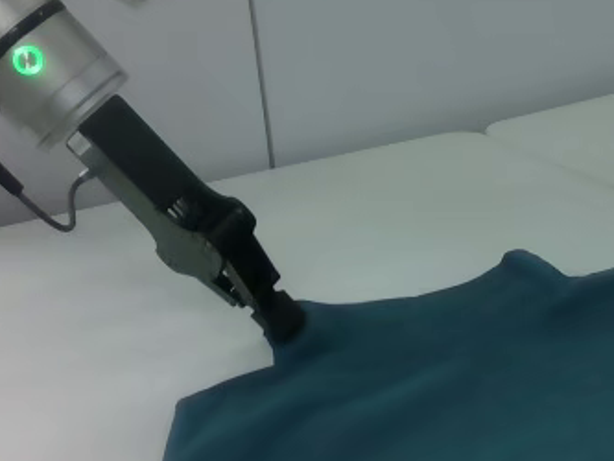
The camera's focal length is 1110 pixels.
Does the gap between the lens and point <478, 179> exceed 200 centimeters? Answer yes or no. No
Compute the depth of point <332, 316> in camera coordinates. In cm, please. Approximately 61.6 centimeters.
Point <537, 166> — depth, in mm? Maybe 829 millimeters.
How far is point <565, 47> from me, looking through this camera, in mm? Point <565, 47> sits about 983 millimeters away.
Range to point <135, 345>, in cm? 62.0 centimeters.
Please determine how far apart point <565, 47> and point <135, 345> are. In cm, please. About 53.6 centimeters.
